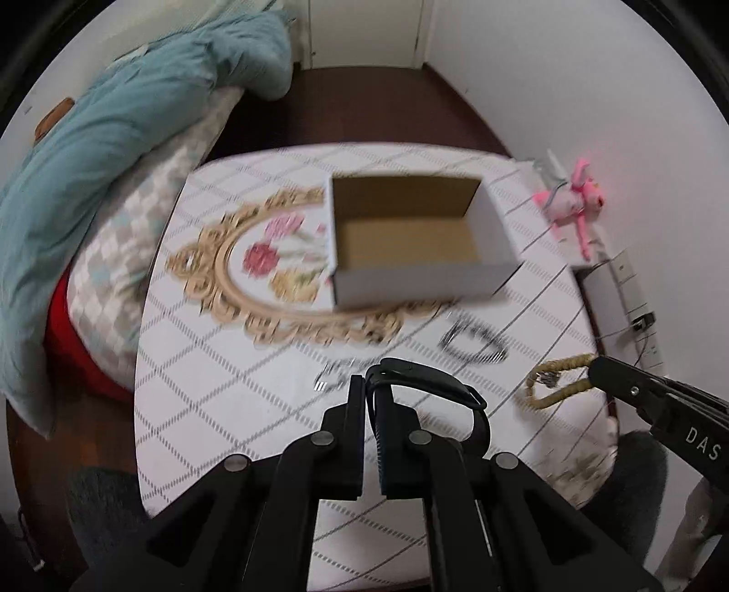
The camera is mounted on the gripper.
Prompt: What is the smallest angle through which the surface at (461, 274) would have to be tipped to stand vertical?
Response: 0°

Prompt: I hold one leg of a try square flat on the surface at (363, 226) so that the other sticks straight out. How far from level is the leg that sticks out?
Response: 85°

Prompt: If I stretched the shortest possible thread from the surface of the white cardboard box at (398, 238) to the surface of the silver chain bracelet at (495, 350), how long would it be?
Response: 1.8 cm

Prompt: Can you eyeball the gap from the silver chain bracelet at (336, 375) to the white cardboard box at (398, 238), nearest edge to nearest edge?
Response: 4.8 cm

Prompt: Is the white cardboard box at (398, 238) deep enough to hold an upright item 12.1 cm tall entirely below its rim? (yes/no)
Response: no

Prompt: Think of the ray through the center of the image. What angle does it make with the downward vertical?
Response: 26°

